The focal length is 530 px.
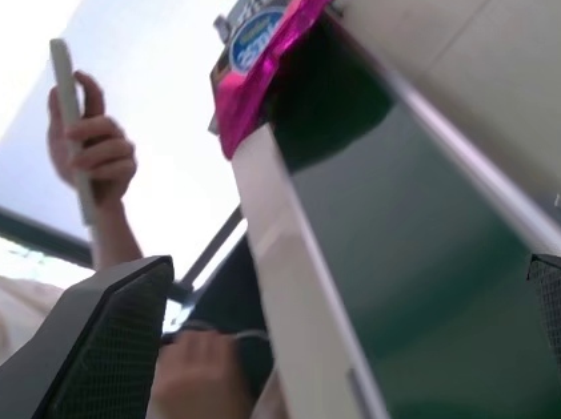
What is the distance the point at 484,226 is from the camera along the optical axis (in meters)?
0.190

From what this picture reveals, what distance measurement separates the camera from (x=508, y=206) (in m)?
0.185

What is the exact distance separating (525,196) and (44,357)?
0.165 metres

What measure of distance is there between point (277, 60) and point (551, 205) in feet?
0.786

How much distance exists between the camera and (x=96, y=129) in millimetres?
497

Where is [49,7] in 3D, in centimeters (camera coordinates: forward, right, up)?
(89.4, -38.5, 33.9)

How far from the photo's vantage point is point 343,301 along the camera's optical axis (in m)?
0.233

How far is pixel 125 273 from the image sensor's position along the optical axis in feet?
0.293

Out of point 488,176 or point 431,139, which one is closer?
point 488,176

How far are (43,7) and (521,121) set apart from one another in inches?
33.76

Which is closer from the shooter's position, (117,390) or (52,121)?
(117,390)

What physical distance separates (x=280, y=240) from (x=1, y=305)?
1.161 ft

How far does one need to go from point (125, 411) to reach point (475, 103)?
0.299 m

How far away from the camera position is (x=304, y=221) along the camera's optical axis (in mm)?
295

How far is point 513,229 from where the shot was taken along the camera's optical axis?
178mm

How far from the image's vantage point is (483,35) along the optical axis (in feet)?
1.139

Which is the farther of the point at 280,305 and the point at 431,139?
the point at 280,305

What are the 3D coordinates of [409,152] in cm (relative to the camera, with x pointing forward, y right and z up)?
(24.5, 6.0, 2.7)

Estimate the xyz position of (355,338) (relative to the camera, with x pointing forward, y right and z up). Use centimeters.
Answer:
(21.6, 3.1, -5.4)

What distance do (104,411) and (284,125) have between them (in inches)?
12.45

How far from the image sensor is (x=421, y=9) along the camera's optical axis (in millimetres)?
424

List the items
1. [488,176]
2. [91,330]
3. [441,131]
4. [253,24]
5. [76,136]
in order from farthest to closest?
[76,136], [253,24], [441,131], [488,176], [91,330]

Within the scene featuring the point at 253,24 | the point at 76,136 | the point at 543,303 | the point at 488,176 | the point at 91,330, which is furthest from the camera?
the point at 76,136
